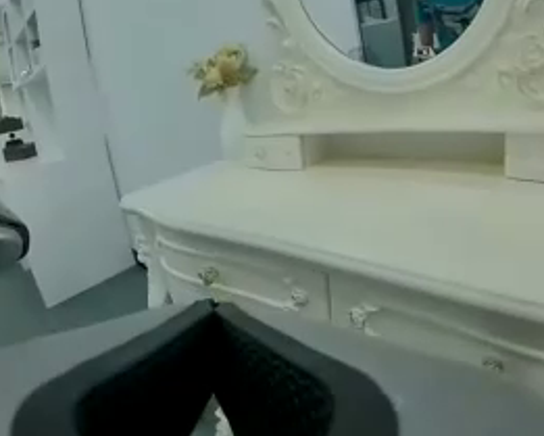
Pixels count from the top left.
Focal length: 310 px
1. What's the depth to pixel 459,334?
31.1 cm.
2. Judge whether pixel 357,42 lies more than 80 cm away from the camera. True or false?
False.
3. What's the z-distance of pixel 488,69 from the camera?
48.5 cm.
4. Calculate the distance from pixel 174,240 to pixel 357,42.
56.2 cm.
